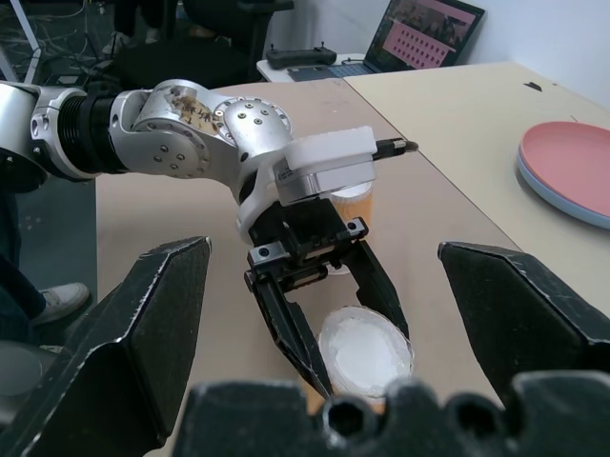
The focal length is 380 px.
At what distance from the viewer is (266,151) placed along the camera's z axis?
244mm

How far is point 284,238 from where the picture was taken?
22.1 centimetres

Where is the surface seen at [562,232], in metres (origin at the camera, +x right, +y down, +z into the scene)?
(0.281, 0.006, 0.405)

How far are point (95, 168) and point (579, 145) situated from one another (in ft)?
1.884

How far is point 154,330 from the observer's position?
65 mm

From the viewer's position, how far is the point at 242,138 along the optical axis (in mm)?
250

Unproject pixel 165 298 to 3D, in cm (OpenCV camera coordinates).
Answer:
(-2.5, 1.3, 7.0)

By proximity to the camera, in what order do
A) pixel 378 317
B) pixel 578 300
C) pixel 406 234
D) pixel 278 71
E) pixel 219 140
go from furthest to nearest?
pixel 278 71 → pixel 406 234 → pixel 219 140 → pixel 378 317 → pixel 578 300

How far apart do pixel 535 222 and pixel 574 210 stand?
40 millimetres

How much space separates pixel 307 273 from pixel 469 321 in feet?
0.492

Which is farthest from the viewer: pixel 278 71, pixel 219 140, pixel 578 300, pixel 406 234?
pixel 278 71

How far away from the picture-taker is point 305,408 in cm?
4.9

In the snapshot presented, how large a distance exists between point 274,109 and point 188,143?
0.068m

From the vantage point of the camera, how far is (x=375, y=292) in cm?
23.0

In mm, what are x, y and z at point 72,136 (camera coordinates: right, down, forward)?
(-163, -64, 266)

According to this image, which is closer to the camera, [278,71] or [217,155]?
[217,155]

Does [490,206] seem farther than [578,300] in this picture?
Yes

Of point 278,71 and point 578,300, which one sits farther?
point 278,71

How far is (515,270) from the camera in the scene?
73mm

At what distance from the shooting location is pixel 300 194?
0.183 meters

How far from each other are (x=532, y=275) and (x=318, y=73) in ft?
3.346

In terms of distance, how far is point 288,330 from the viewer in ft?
0.655

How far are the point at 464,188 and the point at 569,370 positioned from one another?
426 mm
